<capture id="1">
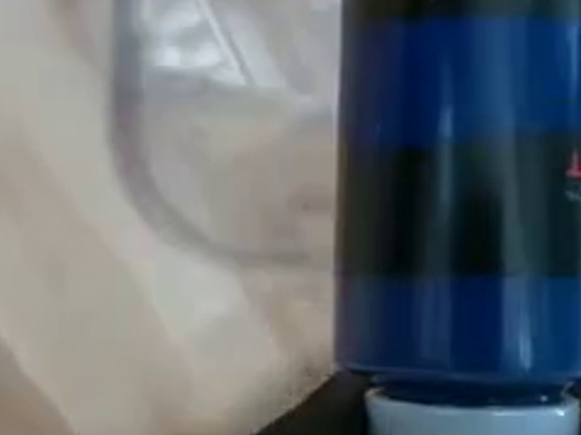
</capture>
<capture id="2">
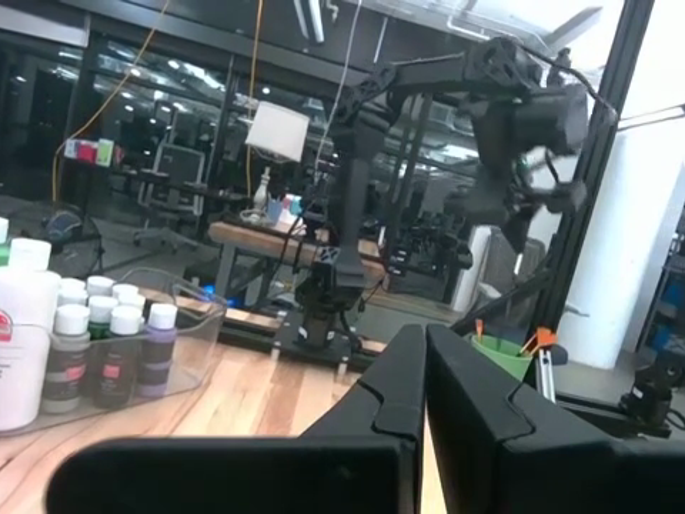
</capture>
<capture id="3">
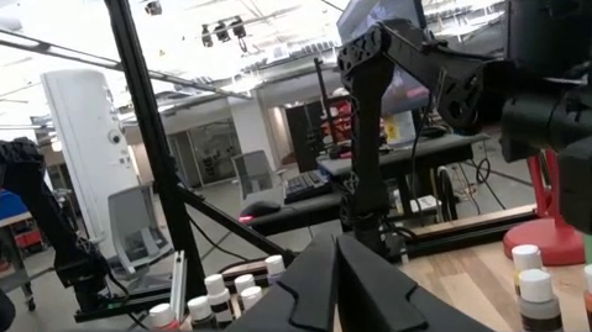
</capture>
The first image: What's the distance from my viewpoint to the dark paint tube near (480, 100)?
8.3 cm
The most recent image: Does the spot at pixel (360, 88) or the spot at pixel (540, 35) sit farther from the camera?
the spot at pixel (360, 88)
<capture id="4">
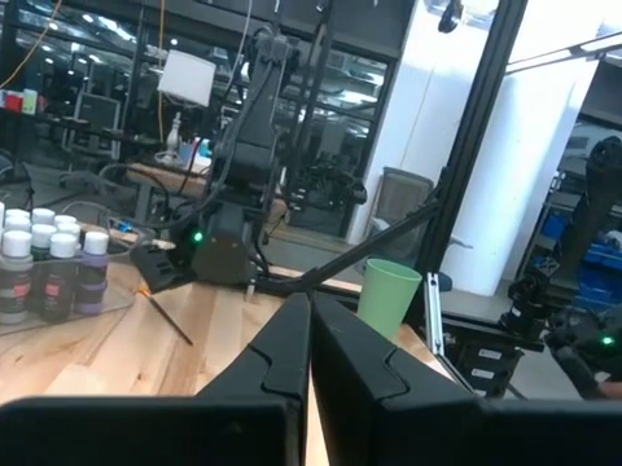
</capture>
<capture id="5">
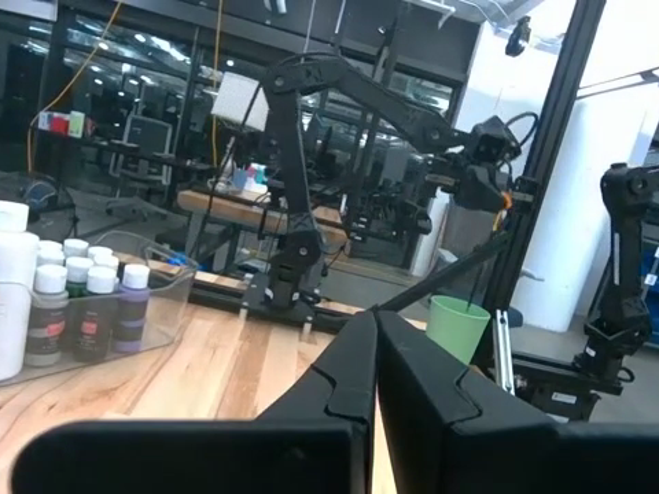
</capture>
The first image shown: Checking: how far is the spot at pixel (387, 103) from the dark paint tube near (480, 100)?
1.0 cm
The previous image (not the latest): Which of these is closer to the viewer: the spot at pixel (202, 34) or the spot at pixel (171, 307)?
the spot at pixel (171, 307)
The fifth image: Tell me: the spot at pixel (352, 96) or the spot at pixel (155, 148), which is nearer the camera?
the spot at pixel (352, 96)
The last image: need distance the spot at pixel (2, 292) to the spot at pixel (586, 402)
89.5 cm
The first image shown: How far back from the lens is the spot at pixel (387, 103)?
8.8 cm
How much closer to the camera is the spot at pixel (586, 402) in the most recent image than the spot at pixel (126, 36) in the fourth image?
285.9 cm
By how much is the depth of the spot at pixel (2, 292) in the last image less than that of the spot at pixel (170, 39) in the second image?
354.6 cm
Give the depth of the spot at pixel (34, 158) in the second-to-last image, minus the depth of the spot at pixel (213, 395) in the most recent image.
320.6 cm
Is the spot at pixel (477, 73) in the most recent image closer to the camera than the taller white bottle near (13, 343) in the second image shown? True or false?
false
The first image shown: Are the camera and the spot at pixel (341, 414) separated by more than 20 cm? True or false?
false
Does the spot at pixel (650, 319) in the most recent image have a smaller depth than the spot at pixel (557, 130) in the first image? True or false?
false
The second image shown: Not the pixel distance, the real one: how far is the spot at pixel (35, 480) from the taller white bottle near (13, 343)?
11.0 cm
